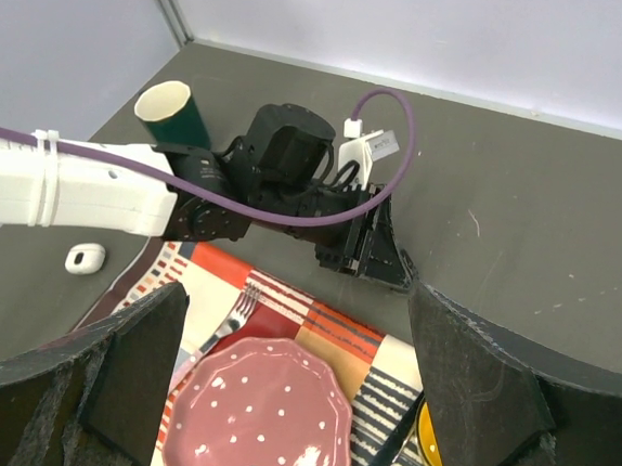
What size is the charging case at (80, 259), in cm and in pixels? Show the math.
Real size ≈ 5.2 cm
Edge pixels: (66, 259), (104, 259)
Size in the image = 104 - 66 = 38 px
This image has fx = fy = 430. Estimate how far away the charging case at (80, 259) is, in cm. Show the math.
Depth = focal length * real size / size in the image = 430 * 5.2 / 38 = 58.8 cm
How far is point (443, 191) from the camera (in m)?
0.57
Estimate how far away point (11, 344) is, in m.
0.56
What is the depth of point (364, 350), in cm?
46.1
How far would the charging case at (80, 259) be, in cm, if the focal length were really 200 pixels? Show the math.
Depth = focal length * real size / size in the image = 200 * 5.2 / 38 = 27.4 cm
